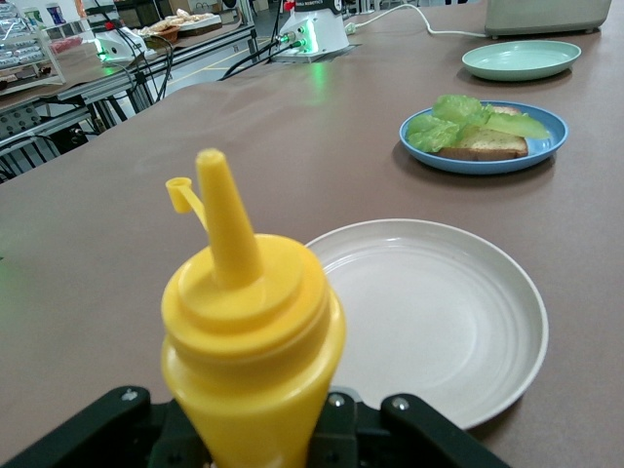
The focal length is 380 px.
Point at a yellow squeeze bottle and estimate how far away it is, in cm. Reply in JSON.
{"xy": [254, 317], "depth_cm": 8.7}
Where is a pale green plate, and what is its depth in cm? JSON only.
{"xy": [519, 60], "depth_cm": 72.7}
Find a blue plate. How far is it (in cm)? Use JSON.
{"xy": [540, 148], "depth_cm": 43.0}
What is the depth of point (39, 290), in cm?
39.4
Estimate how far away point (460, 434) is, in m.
0.10
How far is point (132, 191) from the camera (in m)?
0.55
